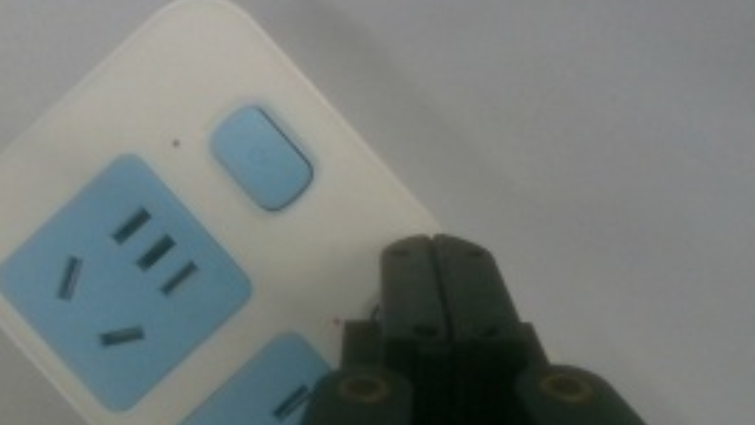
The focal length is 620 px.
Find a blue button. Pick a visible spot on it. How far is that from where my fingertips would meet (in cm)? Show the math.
Where the fingertips would meet: pixel (424, 281), depth: about 11.2 cm
Blue button: pixel (269, 166), depth: about 10.8 cm
Forward = object depth - fingertip depth = 10.8 - 11.2 = -0.4 cm
Right of the fingertips: about -2.7 cm
Down from the fingertips: about -2.0 cm
Straight-line distance = sqrt(forward^2 + right^2 + down^2) = sqrt((-0.4)^2 + (-2.7)^2 + (-2.0)^2) = 3.4 cm
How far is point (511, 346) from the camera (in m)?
0.076
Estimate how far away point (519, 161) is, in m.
0.140
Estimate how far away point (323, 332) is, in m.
0.109
